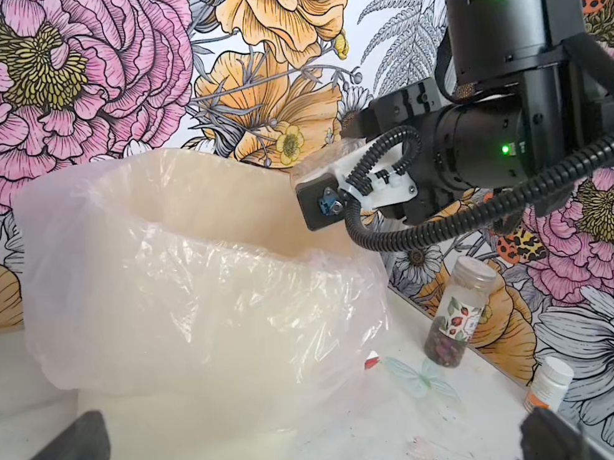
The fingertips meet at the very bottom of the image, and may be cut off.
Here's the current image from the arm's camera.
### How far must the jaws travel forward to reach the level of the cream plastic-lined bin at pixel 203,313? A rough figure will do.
13 centimetres

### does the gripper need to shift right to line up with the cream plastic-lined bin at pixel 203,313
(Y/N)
N

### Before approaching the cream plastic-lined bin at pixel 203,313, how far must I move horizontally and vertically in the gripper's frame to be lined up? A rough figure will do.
left by 7 centimetres, down by 8 centimetres

